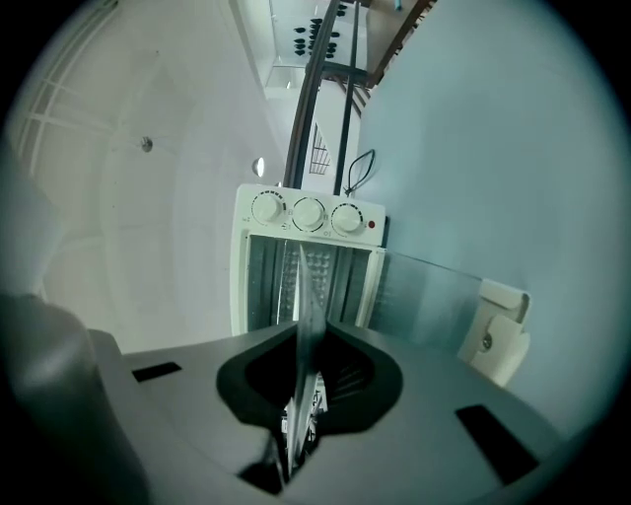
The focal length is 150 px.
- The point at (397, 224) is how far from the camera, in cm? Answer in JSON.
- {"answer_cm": 23.8}
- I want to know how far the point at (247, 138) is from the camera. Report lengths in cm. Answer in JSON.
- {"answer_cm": 319.0}
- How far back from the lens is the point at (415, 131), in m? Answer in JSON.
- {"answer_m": 0.182}
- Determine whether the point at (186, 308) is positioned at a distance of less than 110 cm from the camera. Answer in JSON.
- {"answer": false}
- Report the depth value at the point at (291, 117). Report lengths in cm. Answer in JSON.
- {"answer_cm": 290.1}
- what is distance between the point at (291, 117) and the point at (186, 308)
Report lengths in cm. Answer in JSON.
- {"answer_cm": 507.8}
